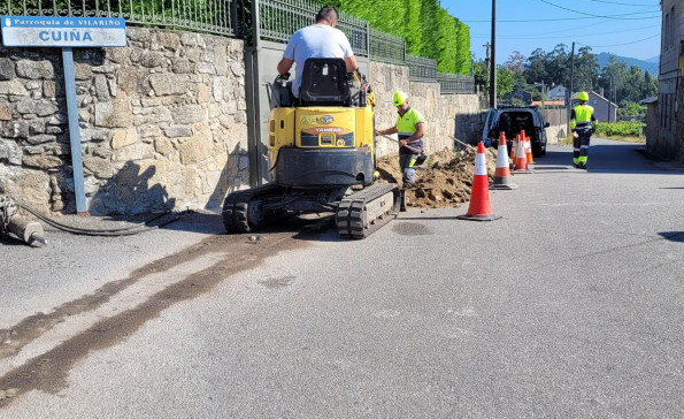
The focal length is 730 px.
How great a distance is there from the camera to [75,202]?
30.6ft

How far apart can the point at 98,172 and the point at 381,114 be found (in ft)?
29.0

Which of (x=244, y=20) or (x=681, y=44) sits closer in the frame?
(x=244, y=20)

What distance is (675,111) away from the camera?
80.0ft

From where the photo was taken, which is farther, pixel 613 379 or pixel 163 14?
pixel 163 14

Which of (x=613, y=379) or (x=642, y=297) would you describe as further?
(x=642, y=297)

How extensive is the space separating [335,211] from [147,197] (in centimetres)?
278

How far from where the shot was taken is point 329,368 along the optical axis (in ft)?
14.5

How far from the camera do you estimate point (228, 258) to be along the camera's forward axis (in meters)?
7.67

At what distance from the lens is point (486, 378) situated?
4238 mm

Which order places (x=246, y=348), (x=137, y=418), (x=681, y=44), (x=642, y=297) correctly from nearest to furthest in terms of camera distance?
(x=137, y=418)
(x=246, y=348)
(x=642, y=297)
(x=681, y=44)

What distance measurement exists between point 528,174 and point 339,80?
10.3 m

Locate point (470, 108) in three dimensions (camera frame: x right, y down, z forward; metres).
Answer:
(5.31, -4.15, 30.03)

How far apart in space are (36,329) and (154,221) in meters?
4.26

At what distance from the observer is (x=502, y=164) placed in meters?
14.2

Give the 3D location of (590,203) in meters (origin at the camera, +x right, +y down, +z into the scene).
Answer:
(3.96, -0.10, 11.54)

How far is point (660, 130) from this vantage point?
96.8 feet

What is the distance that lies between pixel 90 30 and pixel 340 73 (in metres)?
3.22

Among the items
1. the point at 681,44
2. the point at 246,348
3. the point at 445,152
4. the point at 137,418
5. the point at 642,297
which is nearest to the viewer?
the point at 137,418

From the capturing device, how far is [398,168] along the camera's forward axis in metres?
15.4

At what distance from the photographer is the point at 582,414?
12.2ft

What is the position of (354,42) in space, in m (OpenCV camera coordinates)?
(0.27, -3.57, 15.63)

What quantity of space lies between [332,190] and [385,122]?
8.66 m
